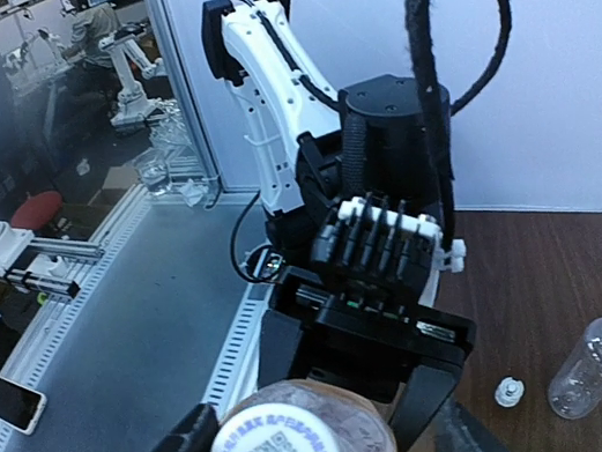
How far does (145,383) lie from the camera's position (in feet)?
1.760

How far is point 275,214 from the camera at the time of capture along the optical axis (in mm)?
541

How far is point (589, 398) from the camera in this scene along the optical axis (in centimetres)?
33.0

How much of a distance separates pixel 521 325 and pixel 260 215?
0.523 meters

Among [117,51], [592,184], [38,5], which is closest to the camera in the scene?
[592,184]

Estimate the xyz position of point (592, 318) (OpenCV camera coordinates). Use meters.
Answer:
(0.431, 0.141, 0.460)

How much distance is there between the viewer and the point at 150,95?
1.247 meters

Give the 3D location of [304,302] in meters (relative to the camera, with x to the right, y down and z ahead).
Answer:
(0.002, 0.037, 0.187)

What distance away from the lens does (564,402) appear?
361 mm

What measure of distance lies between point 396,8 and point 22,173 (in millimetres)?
3290

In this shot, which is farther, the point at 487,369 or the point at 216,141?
the point at 216,141

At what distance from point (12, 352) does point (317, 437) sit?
85.0 cm

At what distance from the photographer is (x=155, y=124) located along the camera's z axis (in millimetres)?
1246

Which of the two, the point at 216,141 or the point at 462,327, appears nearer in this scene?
the point at 462,327

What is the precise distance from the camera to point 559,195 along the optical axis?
0.671m

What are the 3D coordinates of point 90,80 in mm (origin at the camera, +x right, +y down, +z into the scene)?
(-1955, -1321, 3095)

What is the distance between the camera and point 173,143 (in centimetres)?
103.8

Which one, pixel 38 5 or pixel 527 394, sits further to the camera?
pixel 38 5

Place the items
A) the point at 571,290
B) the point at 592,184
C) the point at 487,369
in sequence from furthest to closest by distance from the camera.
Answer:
the point at 592,184 > the point at 571,290 > the point at 487,369

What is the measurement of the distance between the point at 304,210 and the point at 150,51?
1.009 meters

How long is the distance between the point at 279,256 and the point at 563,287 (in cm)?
48.6

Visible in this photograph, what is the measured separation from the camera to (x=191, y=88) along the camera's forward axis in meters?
0.710

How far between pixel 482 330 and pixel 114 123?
1310mm
